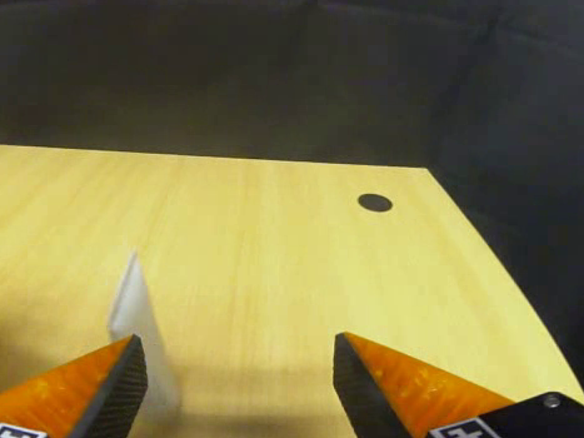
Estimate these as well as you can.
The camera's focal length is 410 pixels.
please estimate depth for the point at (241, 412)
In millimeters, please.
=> 284 millimeters.
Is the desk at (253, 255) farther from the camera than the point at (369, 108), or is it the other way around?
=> The point at (369, 108) lies farther out.
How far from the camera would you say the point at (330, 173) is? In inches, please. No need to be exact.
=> Depth: 26 inches.
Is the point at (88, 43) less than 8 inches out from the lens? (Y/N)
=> N.
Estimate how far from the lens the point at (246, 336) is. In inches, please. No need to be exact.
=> Depth: 14 inches.
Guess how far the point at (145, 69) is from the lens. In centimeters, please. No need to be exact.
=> Approximately 53 centimeters.
